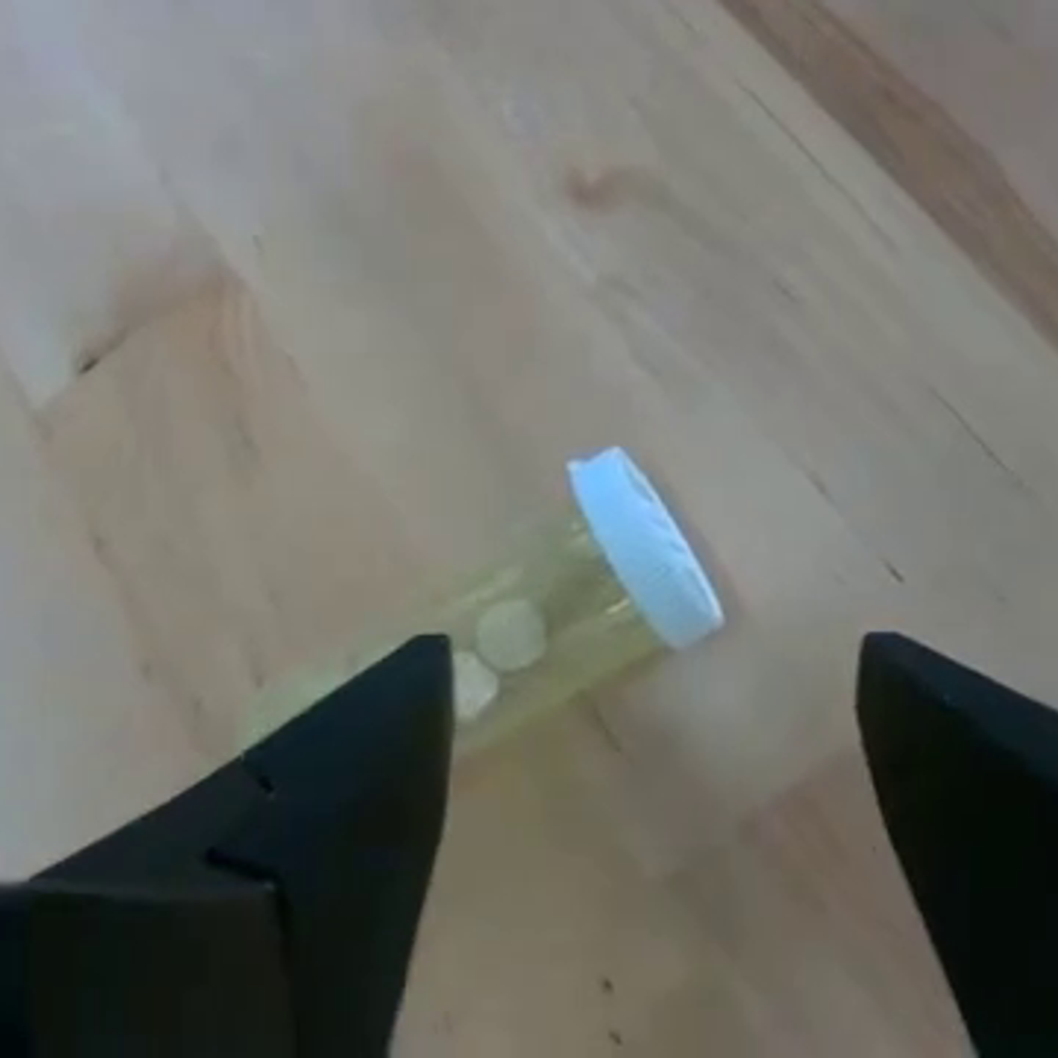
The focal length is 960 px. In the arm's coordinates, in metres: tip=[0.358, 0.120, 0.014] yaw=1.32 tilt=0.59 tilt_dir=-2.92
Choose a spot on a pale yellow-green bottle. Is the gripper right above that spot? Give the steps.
Pale yellow-green bottle: at (598, 601)
Where the gripper would land: (712, 679)
Gap right in the picture ≈ -0.016 m
Gap up in the picture ≈ 0.010 m
Picture right, in the arm's axes = (cos(yaw), sin(yaw)) = (cos(1.32), sin(1.32)) = (0.248, 0.969)
Picture up, in the arm's axes = (-sin(yaw), cos(yaw)) = (-0.969, 0.248)
Move = gap right · picture right + gap up · picture up = -0.016 · (0.248, 0.969) + 0.010 · (-0.969, 0.248) = (-0.014, -0.013) m
Goal = tip + move = (0.358, 0.120) + (-0.014, -0.013) = (0.344, 0.107) m
Length of the move = √((-0.014)² + (-0.013)²) = 0.019 m
Lined up (within 0.02 m)? 0.019 < 0.02, so yes
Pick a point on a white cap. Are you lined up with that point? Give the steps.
White cap: at (624, 509)
Where the gripper would land: (712, 679)
Gap right in the picture ≈ -0.008 m
Gap up in the picture ≈ 0.021 m
Picture right, in the arm's axes = (cos(yaw), sin(yaw)) = (cos(1.32), sin(1.32)) = (0.248, 0.969)
Picture up, in the arm's axes = (-sin(yaw), cos(yaw)) = (-0.969, 0.248)
Move = gap right · picture right + gap up · picture up = -0.008 · (0.248, 0.969) + 0.021 · (-0.969, 0.248) = (-0.022, -0.003) m
Goal = tip + move = (0.358, 0.120) + (-0.022, -0.003) = (0.336, 0.117) m
Length of the move = √((-0.022)² + (-0.003)²) = 0.022 m
Lined up (within 0.02 m)? 0.022 ≥ 0.02, so no
